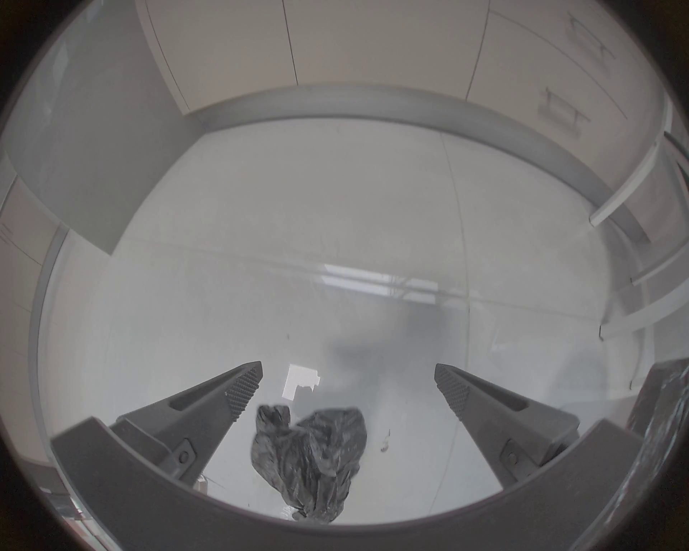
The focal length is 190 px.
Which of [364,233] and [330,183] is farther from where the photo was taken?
[330,183]

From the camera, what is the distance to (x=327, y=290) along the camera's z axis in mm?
222

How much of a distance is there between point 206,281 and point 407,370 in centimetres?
29.1

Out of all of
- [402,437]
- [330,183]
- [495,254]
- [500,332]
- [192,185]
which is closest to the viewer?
[402,437]

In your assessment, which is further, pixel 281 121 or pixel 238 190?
pixel 281 121

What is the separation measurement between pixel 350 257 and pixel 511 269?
248mm

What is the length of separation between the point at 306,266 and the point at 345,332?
97mm

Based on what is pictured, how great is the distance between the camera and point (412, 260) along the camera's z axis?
0.234 metres

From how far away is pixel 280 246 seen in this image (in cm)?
25.0

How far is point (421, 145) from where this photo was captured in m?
0.347

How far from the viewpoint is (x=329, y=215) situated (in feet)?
0.881

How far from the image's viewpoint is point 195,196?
1.033 ft

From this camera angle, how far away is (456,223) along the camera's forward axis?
0.842ft

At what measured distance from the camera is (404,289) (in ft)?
0.717

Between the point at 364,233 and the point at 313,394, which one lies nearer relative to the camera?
the point at 313,394

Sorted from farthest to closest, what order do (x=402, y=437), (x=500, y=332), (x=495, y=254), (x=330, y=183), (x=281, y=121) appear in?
(x=281, y=121)
(x=330, y=183)
(x=495, y=254)
(x=500, y=332)
(x=402, y=437)

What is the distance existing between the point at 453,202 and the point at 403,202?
9.2cm

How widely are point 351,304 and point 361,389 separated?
94 mm

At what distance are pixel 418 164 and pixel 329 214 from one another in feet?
0.714

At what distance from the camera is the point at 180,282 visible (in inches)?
9.23

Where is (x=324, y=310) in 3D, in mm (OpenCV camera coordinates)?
(-22, 40, 212)

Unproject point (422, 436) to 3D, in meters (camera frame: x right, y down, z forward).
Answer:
(0.085, 0.173, 0.150)

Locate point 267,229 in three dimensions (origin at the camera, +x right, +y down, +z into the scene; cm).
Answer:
(-11.4, -6.9, 26.3)
